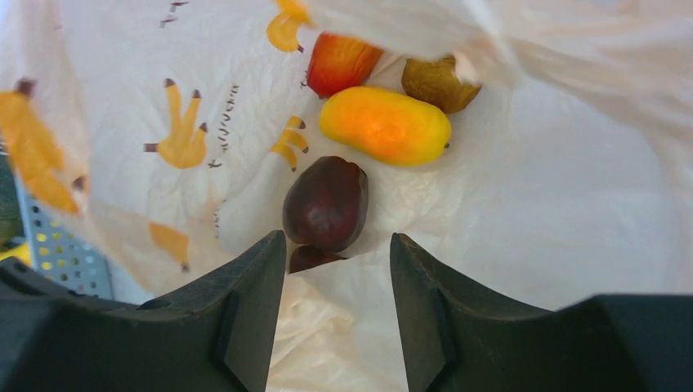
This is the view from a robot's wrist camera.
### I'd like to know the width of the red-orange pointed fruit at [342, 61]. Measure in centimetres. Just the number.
5.5

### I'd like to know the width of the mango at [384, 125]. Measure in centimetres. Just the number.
5.8

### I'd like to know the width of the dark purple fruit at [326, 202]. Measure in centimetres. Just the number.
7.0

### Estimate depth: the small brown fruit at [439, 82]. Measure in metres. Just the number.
0.292

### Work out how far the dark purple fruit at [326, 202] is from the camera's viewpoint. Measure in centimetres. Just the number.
29.0

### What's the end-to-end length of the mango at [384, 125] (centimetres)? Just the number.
11.4

